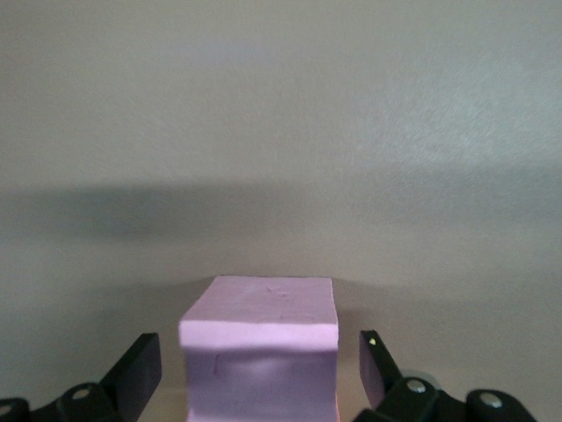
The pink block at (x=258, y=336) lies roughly 1.4 inches from the fingertips.
